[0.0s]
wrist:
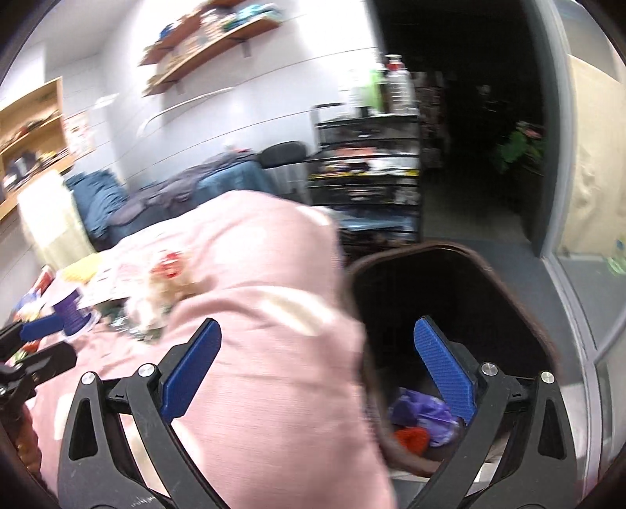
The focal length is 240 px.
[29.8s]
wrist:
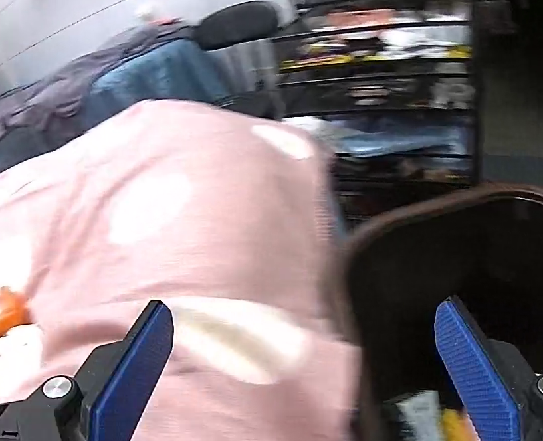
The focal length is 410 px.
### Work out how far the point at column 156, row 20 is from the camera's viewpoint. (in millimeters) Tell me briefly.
Estimated at 1408 millimetres.

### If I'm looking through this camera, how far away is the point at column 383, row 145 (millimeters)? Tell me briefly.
Close to 680 millimetres.

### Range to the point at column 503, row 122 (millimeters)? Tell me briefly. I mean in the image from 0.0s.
It's about 1978 millimetres away.

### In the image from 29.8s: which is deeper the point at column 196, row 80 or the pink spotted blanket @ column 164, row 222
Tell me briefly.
It's the point at column 196, row 80.

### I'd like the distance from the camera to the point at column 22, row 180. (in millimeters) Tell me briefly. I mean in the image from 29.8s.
Around 497 millimetres.

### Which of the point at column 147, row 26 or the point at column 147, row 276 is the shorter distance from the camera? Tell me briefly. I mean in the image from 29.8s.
Going with the point at column 147, row 276.

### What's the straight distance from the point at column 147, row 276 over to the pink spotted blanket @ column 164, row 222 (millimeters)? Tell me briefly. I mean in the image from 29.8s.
Around 58 millimetres, point to point.

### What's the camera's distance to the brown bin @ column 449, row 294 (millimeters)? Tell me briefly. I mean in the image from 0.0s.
354 millimetres from the camera.

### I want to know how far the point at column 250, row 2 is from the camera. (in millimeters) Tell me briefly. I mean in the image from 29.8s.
1167 millimetres or so.

